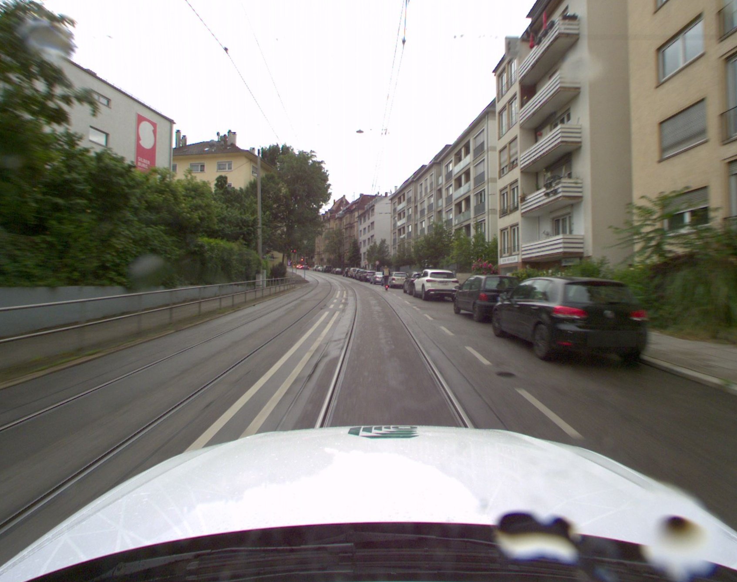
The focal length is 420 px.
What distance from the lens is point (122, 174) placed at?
12847 mm

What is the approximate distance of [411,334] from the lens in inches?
380

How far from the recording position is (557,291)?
7.20 m

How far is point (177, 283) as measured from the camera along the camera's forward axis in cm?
1747

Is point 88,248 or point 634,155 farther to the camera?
point 634,155

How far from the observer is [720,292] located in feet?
28.1

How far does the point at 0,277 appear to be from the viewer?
29.9 feet

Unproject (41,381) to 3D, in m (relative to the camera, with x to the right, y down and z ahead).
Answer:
(-4.65, 1.26, 6.21)

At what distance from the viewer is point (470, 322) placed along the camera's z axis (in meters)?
12.1

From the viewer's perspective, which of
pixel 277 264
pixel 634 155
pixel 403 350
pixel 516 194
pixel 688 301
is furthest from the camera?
pixel 277 264

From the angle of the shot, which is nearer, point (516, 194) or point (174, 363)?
point (174, 363)

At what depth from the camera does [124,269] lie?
13.6 m

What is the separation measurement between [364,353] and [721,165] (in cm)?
1128

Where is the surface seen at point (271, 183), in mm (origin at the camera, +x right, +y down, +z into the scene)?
(-12223, -13567, 53218)

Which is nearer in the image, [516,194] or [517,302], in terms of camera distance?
[517,302]

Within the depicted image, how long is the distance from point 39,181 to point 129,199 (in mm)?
2211

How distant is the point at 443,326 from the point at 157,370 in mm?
6835

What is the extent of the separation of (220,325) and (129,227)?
5196 mm

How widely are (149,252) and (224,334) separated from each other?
6.82 meters

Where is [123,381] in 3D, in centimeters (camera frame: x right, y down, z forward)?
(-345, 125, 613)

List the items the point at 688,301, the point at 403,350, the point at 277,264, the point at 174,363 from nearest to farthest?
the point at 174,363 < the point at 403,350 < the point at 688,301 < the point at 277,264

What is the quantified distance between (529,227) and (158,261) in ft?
66.7

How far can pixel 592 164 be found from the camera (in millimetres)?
19703
